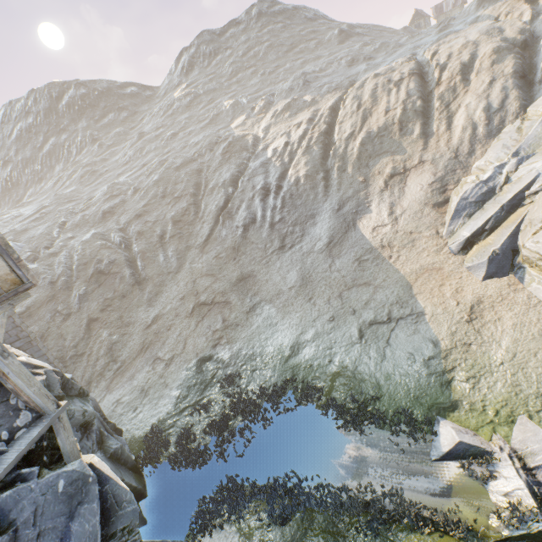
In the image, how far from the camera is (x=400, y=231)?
18.2 meters

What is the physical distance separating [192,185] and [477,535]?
3735 centimetres

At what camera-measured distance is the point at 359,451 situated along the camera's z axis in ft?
32.5

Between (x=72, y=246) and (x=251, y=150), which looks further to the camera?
(x=251, y=150)

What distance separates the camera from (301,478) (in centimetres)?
993

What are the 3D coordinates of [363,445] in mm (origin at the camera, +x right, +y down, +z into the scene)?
(3435, 6447, 10039)

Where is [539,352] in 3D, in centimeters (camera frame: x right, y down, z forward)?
(977, 297, 985)

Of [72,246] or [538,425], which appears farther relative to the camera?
[72,246]

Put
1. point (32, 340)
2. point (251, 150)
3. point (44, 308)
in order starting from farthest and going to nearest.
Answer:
point (251, 150) → point (44, 308) → point (32, 340)

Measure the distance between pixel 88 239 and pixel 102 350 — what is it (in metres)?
16.6

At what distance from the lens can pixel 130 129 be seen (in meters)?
74.9

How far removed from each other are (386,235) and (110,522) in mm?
19052

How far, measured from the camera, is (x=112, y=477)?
7.38m

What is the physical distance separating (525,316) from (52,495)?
1645 centimetres

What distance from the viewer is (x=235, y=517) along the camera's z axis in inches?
366

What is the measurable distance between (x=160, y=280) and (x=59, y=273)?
38.6 feet

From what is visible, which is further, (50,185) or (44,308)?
(50,185)

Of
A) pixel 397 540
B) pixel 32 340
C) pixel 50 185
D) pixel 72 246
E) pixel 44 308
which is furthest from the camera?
pixel 50 185

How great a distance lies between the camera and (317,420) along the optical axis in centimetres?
1159

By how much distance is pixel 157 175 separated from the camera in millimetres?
40594

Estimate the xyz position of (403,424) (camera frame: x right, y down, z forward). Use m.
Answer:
(4.88, 5.66, 9.98)

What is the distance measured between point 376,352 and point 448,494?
5.69 meters

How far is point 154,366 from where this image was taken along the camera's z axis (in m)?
18.5
